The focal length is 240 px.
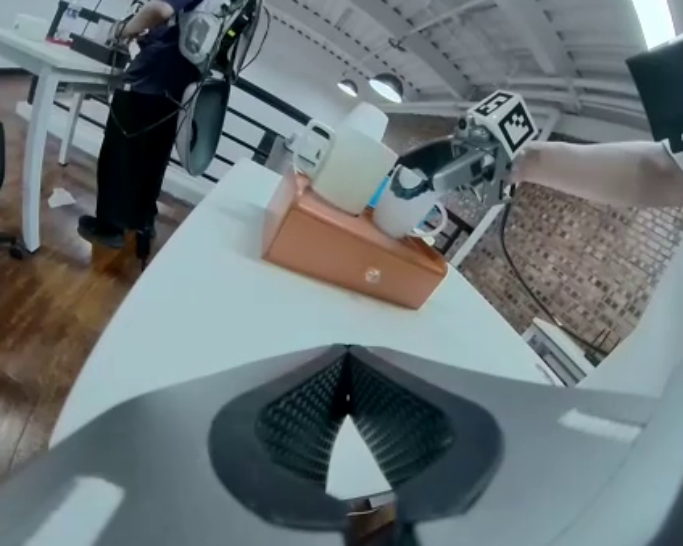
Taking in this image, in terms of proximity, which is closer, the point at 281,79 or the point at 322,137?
the point at 322,137

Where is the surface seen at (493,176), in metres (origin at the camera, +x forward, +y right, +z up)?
(0.292, 0.217, 0.130)

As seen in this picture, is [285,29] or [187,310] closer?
[187,310]

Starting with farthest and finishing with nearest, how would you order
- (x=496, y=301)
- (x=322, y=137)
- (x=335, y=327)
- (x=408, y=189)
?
1. (x=496, y=301)
2. (x=408, y=189)
3. (x=322, y=137)
4. (x=335, y=327)

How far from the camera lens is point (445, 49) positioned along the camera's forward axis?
2.29 m

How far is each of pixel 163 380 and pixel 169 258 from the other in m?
0.10

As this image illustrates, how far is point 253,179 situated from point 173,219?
143.0 centimetres

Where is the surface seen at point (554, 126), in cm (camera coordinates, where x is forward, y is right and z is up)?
(174.4, 226.6, 142.7)

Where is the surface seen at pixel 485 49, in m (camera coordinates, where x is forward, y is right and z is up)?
(1.863, 1.751, 2.573)

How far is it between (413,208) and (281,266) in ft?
0.62

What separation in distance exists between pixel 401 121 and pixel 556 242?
12.194 ft

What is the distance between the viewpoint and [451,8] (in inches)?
59.02

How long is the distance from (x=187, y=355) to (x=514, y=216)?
2598mm

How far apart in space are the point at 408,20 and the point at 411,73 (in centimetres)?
126.6

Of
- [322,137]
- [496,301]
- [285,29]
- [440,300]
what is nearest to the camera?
[322,137]

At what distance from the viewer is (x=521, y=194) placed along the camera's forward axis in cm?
196.5

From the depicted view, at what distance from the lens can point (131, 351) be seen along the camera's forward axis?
10.2 centimetres

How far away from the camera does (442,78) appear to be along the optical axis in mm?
2637

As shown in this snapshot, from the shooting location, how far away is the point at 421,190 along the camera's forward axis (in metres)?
0.30

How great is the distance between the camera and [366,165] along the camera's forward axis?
265 millimetres

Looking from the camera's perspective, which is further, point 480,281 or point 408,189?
point 480,281

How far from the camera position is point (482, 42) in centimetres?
179.5

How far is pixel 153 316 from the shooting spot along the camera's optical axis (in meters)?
0.13
